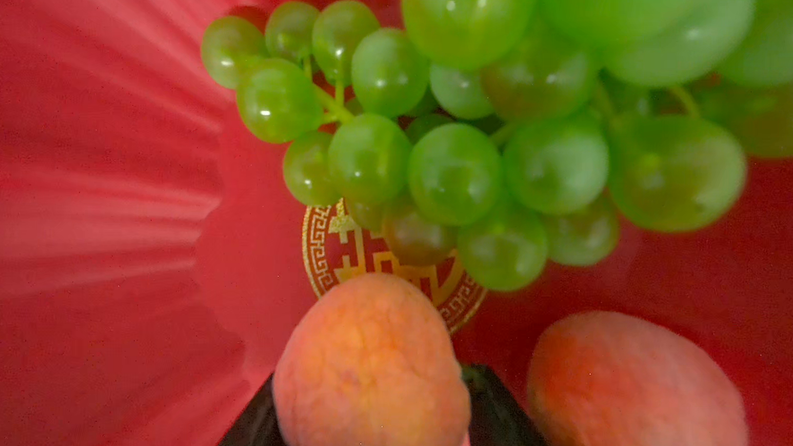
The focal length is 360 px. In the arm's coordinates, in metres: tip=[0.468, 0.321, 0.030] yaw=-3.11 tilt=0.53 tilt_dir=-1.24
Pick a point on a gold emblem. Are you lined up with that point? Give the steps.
Gold emblem: pixel (318, 251)
Spot straight below the gripper: (382, 384)
Offset right in the picture ≈ -0.023 m
Offset up in the picture ≈ 0.031 m
Picture right, in the arm's axes = (cos(yaw), sin(yaw)) = (cos(-3.11), sin(-3.11)) = (-1.000, -0.032)
Picture up, in the arm's axes = (-sin(yaw), cos(yaw)) = (0.032, -1.000)
Move = offset right · picture right + offset up · picture up = -0.023 · (-1.000, -0.032) + 0.031 · (0.032, -1.000) = (0.024, -0.030) m
Target = tip + move = (0.468, 0.321) + (0.024, -0.030) = (0.492, 0.291) m
Distance to move = √(0.024² + (-0.030)²) = 0.038 m
Lined up (within 0.02 m)? 0.038 ≥ 0.02, so no
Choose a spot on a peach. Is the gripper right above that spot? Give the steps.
Peach: pixel (370, 388)
Spot straight below the gripper: (382, 384)
Offset right in the picture ≈ 0.003 m
Offset up in the picture ≈ 0.015 m
Picture right, in the arm's axes = (cos(yaw), sin(yaw)) = (cos(-3.11), sin(-3.11)) = (-1.000, -0.032)
Picture up, in the arm's axes = (-sin(yaw), cos(yaw)) = (0.032, -1.000)
Move = offset right · picture right + offset up · picture up = 0.003 · (-1.000, -0.032) + 0.015 · (0.032, -1.000) = (-0.003, -0.015) m
Target = tip + move = (0.468, 0.321) + (-0.003, -0.015) = (0.465, 0.306) m
Distance to move = √((-0.003)² + (-0.015)²) = 0.015 m
Lined up (within 0.02 m)? 0.015 < 0.02, so yes
